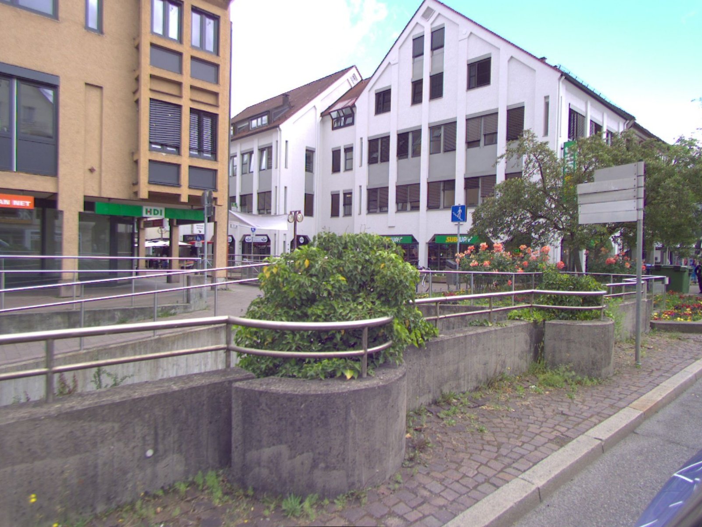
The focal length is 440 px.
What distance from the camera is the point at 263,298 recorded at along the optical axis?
11.4 feet

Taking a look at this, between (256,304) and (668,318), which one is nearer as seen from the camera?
(256,304)

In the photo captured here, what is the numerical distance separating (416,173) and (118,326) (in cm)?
2137

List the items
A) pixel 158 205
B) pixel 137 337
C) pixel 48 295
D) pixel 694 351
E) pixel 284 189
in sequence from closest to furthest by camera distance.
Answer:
1. pixel 694 351
2. pixel 137 337
3. pixel 48 295
4. pixel 158 205
5. pixel 284 189

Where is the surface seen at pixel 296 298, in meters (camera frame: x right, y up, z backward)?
(-0.42, -0.26, -3.32)

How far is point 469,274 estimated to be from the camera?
1380cm

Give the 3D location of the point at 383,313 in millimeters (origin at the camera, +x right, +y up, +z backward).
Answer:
(885, -1333, -12058)

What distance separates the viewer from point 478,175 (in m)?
25.0

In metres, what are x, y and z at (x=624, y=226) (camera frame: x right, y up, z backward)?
(10.54, 1.39, -17.09)

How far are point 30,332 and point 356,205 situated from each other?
23.7m

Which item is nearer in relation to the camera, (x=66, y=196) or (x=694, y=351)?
(x=694, y=351)

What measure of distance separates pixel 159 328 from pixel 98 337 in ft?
4.12

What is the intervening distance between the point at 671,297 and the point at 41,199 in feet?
68.8

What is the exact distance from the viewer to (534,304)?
6.59 metres

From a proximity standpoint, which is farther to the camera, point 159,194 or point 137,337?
point 159,194

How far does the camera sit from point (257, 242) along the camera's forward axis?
37.3 m

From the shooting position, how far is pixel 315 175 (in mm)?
34251

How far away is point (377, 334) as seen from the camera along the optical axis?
39.7ft

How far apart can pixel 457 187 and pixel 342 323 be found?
1630 centimetres

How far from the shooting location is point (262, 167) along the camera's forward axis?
3415 cm

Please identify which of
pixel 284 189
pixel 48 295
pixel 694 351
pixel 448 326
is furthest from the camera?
pixel 284 189

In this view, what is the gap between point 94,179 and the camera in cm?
1309

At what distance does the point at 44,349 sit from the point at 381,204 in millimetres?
26467
